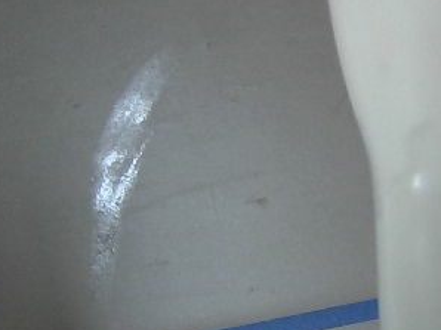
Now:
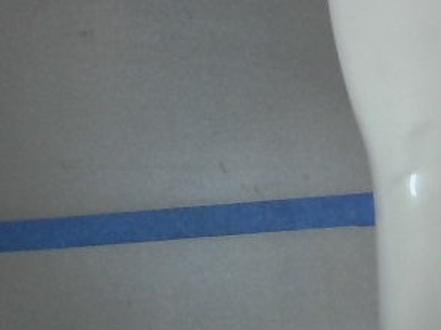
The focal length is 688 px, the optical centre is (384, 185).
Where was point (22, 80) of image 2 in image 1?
[218, 235]
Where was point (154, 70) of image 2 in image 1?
[310, 218]
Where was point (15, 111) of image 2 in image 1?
[213, 256]
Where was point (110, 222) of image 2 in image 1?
[285, 322]
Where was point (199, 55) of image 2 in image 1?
[340, 205]
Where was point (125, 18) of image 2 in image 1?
[288, 186]
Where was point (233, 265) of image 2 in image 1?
out of view
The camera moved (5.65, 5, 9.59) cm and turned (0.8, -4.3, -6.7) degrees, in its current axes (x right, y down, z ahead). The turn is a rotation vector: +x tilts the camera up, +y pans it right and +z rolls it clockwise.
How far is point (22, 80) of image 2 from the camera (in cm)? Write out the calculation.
Same point in image 1: (218, 235)
Lens distortion: small
With the camera's turn undone = (218, 235) rotated by (-0.8, 4.3, 6.7) degrees = (266, 227)
Parallax in x = 266 - 22 = 244 px
Pixels from centre = 266 - 384 = -118 px
Depth = (focal length * move right - pixels from centre * move ahead) / parallax = (688 * 5.65 - (-118) * 9.59) / 244 = (3887.2 - (-1131.62)) / 244 = 5018.82 / 244 = 20.6 cm
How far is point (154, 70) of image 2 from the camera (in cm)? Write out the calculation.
Same point in image 1: (310, 218)
Lens distortion: small
With the camera's turn undone = (310, 218) rotated by (-0.8, 4.3, 6.7) degrees = (358, 222)
Parallax in x = 358 - 154 = 204 px
Pixels from centre = 358 - 384 = -26 px
Depth = (focal length * move right - pixels from centre * move ahead) / parallax = (688 * 5.65 - (-26) * 9.59) / 204 = (3887.2 - (-249.34)) / 204 = 4136.54 / 204 = 20.3 cm
